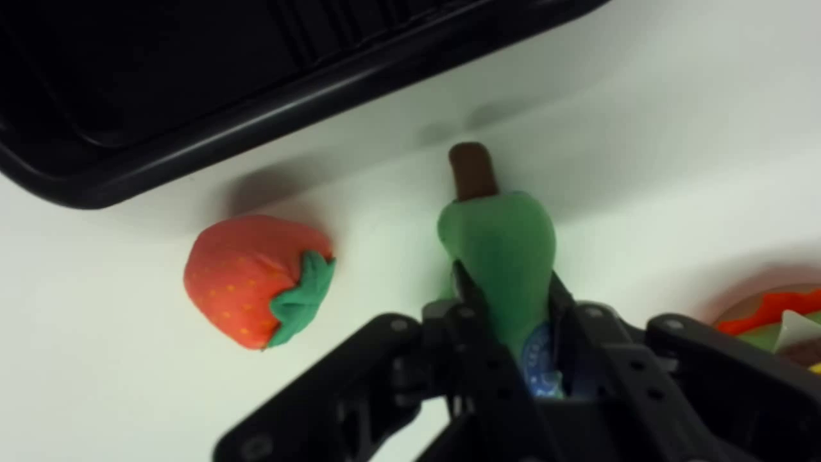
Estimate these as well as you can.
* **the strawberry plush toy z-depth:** 162 mm
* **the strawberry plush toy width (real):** 49 mm
